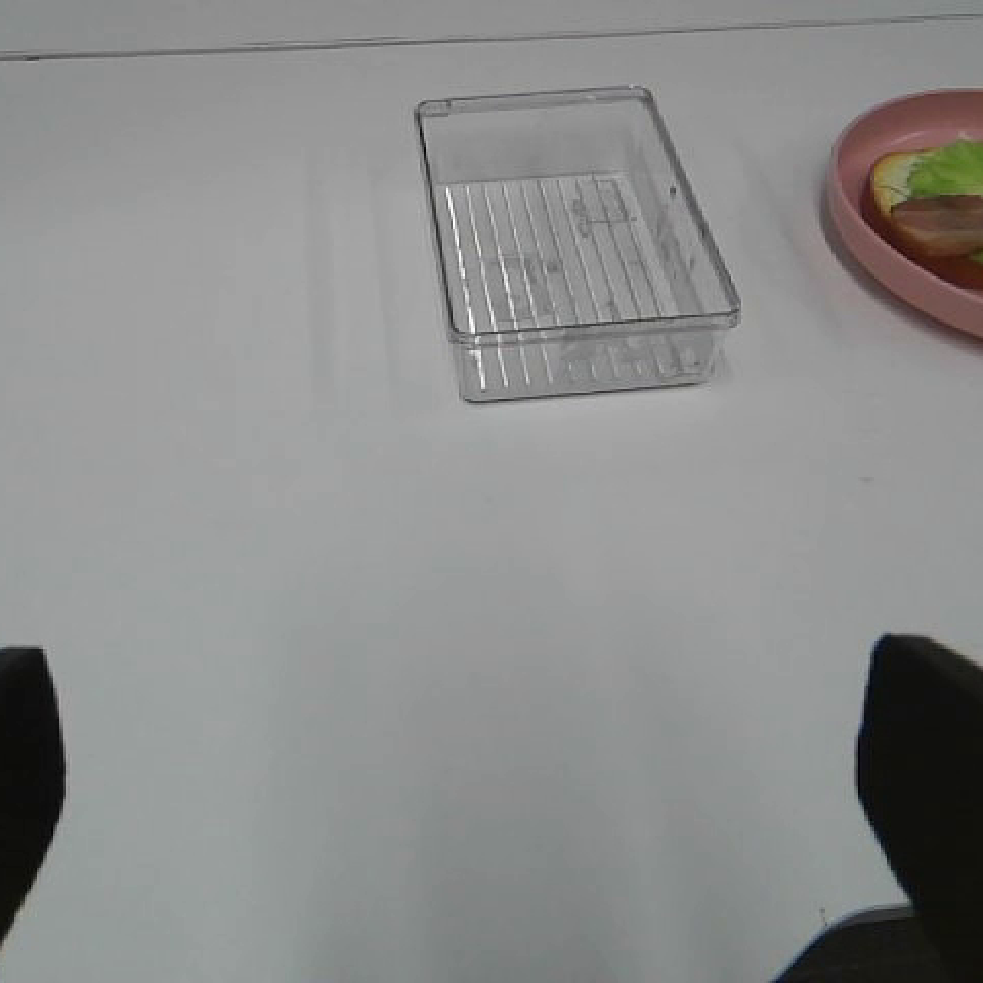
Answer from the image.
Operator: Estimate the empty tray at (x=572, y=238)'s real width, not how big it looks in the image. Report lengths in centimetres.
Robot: Approximately 14.3 centimetres
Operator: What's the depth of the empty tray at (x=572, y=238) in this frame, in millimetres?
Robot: Approximately 562 millimetres
